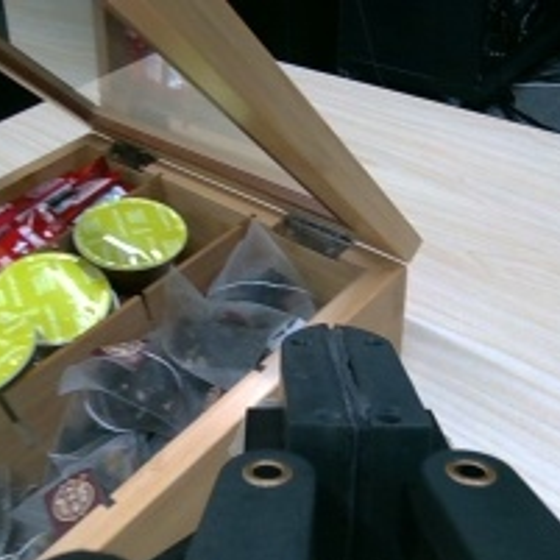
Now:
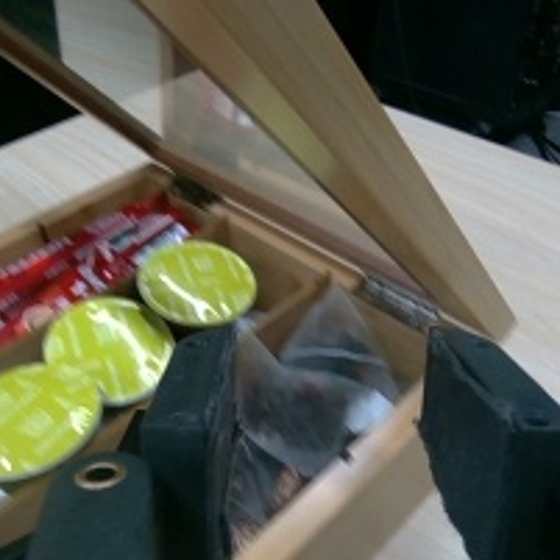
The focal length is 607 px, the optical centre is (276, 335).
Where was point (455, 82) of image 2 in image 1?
[421, 59]
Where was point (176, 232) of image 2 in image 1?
[114, 193]
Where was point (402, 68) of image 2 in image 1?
[368, 49]
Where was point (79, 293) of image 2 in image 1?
[19, 251]
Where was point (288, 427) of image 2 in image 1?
[211, 351]
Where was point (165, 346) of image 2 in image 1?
[102, 293]
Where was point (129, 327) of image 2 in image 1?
[67, 277]
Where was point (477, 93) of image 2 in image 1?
[444, 68]
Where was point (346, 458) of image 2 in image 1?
[261, 369]
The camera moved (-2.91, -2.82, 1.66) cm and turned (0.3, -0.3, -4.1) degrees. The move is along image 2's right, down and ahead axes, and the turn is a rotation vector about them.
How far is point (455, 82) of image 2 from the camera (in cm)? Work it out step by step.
In image 1: (421, 59)
Lens distortion: small
Corrected for the turn = (421, 59) rotated by (-0.3, 0.3, 4.1) degrees = (443, 74)
Disparity in x = 443 - 455 = -12 px
Pixels from centre = 443 - 276 = 167 px
Depth = (focal length · move right - pixels from centre · move ahead) / disparity = (607 · (-2.91) - 167 · 1.66) / (-12) = (-1766.37 - 277.22) / (-12) = -2043.59 / (-12) = 170.3 cm
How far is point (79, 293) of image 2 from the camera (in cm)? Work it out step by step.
In image 1: (19, 251)
Lens distortion: small
Corrected for the turn = (19, 251) rotated by (-0.3, 0.3, 4.1) degrees = (29, 236)
Disparity in y = 236 - 293 = -57 px
Pixels from centre = 236 - 335 = -99 px
Depth = (focal length · move down - pixels from centre · move ahead) / disparity = (607 · (-2.82) - (-99) · 1.66) / (-57) = (-1711.74 - (-164.34)) / (-57) = -1547.4 / (-57) = 27.1 cm
